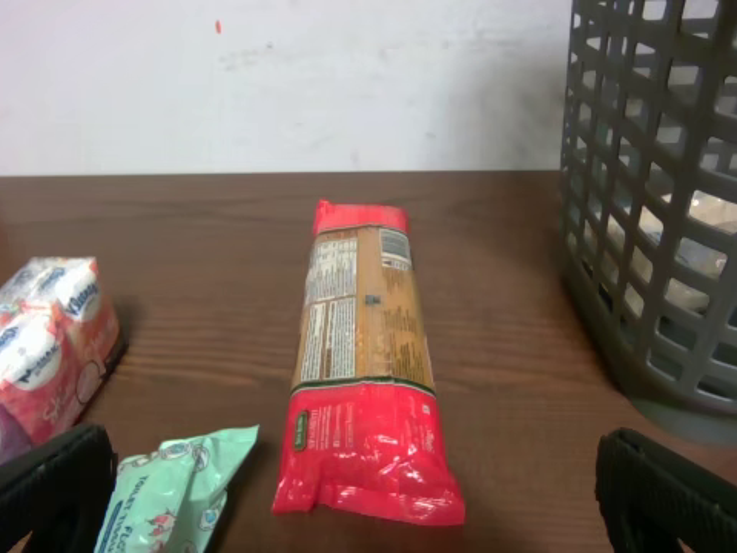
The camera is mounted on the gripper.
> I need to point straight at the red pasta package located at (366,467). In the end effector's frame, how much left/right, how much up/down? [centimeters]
To line the gripper up with the red pasta package located at (366,467) in its own frame, it should move 0.7 centimeters to the right and 11.9 centimeters down.
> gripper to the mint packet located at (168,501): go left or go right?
Left, that's it.
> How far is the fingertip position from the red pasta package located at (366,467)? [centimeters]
The fingertips are 16.0 centimeters from the red pasta package located at (366,467).
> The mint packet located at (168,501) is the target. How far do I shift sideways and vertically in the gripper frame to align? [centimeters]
Aligning the claw with the mint packet located at (168,501) in the gripper frame takes 7.8 centimeters to the left and 10.5 centimeters down.
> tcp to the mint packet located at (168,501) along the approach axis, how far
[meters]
Approximately 0.076 meters.
